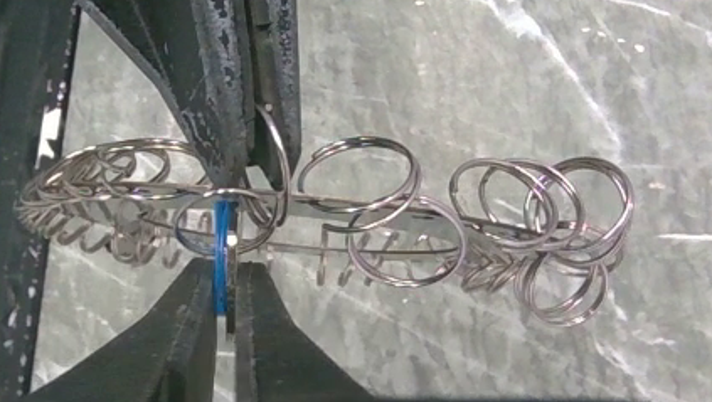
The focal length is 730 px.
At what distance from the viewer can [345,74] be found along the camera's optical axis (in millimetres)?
418

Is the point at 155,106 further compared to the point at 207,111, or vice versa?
the point at 155,106

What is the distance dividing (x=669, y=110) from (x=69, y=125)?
33.4cm

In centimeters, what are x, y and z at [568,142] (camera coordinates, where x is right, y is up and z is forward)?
(11.1, 3.2, 40.8)

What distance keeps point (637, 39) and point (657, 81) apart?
0.025m

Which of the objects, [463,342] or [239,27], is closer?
[239,27]

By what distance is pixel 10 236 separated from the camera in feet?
1.333

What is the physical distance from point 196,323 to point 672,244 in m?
0.345

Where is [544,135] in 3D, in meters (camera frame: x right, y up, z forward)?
(0.099, 0.035, 0.409)

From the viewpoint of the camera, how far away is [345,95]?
16.37 inches

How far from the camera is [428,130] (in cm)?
41.1

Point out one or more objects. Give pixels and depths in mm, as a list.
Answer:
- blue key (217,249): 130 mm

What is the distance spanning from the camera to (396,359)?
0.391m

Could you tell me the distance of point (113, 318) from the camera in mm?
398

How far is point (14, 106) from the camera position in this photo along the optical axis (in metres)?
0.419

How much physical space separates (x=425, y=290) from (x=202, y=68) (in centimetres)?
28.9

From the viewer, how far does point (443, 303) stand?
395 millimetres

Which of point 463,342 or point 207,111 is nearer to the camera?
point 207,111
